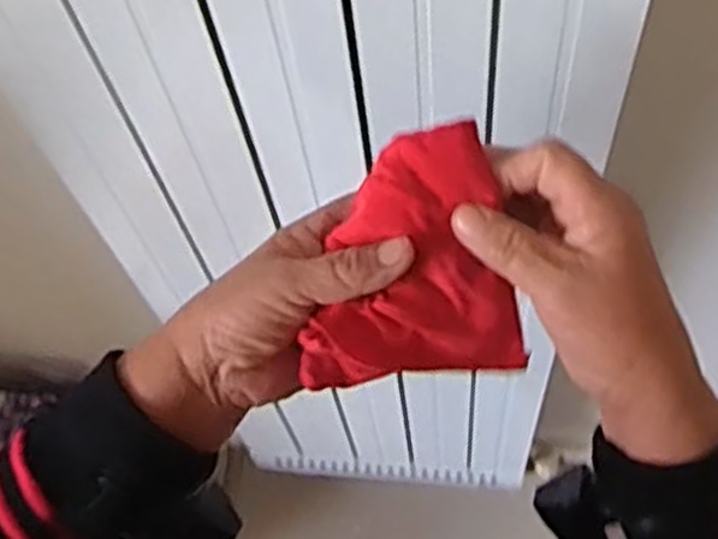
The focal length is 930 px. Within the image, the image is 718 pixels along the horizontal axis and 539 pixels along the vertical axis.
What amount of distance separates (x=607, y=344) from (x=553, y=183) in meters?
0.076

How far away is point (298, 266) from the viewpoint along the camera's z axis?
0.435 metres

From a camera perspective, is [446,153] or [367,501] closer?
[446,153]

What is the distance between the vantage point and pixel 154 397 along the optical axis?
446 mm

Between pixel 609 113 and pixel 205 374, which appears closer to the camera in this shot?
pixel 205 374

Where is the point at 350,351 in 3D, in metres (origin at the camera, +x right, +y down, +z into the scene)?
(-0.004, 0.040, 0.447)

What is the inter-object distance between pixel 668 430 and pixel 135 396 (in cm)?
24.5

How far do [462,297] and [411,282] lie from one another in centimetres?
2.6

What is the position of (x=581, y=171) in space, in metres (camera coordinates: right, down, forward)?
(0.100, -0.044, 0.417)

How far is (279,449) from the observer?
4.626ft

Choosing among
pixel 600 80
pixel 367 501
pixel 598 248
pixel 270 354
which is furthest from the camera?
pixel 367 501

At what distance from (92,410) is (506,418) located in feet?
2.509

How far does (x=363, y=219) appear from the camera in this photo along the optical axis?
0.444 metres

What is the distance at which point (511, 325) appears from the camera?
1.497 feet

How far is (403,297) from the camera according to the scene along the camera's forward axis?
0.445 metres

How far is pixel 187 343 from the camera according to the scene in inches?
17.70

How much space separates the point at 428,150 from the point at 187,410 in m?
0.170

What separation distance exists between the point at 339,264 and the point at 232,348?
2.62 inches

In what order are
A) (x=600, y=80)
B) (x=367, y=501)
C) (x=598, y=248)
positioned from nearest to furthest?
(x=598, y=248)
(x=600, y=80)
(x=367, y=501)

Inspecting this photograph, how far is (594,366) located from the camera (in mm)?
411

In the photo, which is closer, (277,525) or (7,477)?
(7,477)

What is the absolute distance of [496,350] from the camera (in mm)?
455

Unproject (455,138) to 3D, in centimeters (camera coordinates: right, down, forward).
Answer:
(4.4, -6.0, 42.6)
